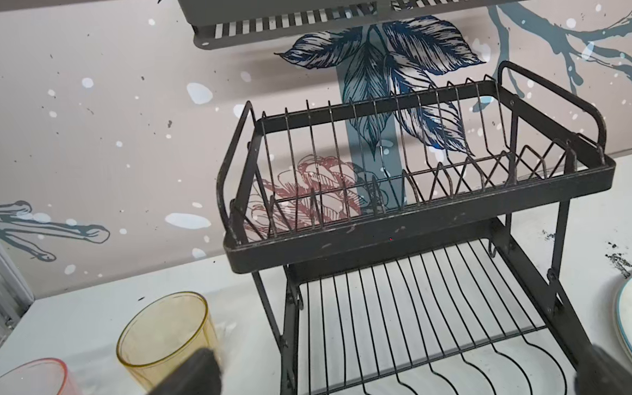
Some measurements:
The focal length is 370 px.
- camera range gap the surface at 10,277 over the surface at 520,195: 0.463 metres
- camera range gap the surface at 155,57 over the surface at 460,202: 0.321 metres
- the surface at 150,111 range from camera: 0.580 metres
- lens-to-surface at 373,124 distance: 0.607 metres
